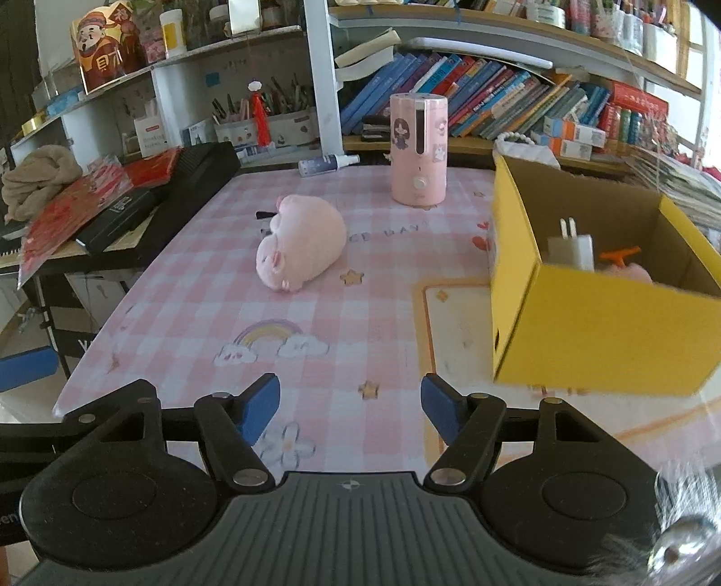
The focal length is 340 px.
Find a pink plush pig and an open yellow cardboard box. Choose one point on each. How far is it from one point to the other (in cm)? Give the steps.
Pink plush pig: pixel (299, 246), depth: about 32.9 cm
Open yellow cardboard box: pixel (599, 333), depth: about 18.6 cm
Offset in the image plane: about 23.7 cm
Depth offset = 32.9 - 18.6 = 14.3 cm
Distance = sqrt(offset in the image plane^2 + depth offset^2) = sqrt(23.7^2 + 14.3^2) = 27.7 cm
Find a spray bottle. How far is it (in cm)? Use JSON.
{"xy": [327, 162], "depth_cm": 60.6}
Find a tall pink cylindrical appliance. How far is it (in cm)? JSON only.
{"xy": [417, 151], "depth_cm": 42.4}
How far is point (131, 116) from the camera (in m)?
0.847
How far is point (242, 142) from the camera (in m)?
0.776
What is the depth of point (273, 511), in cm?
4.8
